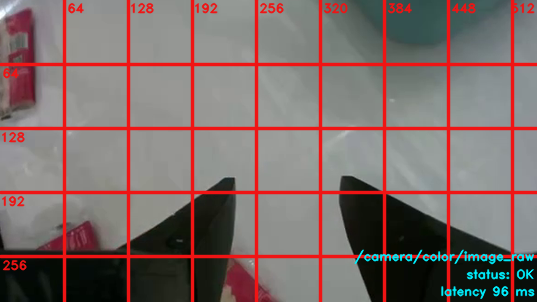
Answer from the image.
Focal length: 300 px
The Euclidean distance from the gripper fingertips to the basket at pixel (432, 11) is 0.178 metres.
